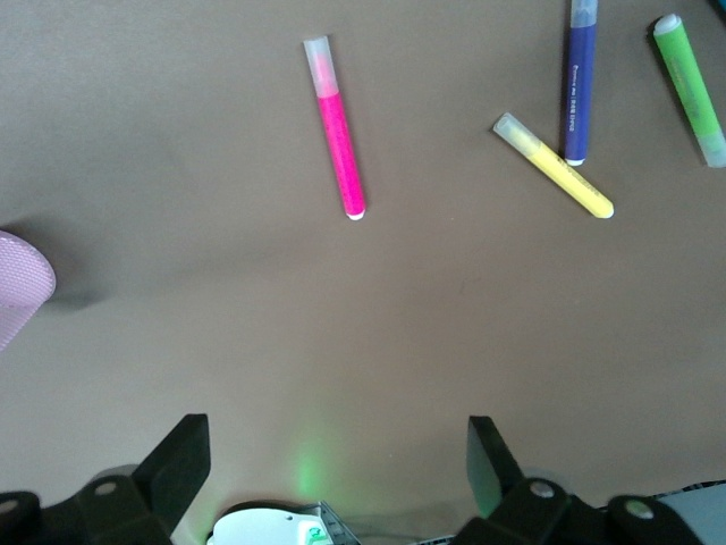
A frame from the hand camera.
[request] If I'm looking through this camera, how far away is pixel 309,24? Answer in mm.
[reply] 280 millimeters
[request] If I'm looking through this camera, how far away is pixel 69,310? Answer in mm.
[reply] 406 millimeters
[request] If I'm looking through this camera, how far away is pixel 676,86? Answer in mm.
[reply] 310 millimeters
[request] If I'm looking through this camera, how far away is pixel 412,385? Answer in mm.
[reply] 492 millimeters
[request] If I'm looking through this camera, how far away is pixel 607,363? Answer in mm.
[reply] 489 millimeters
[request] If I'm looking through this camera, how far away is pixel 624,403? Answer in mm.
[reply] 533 millimeters
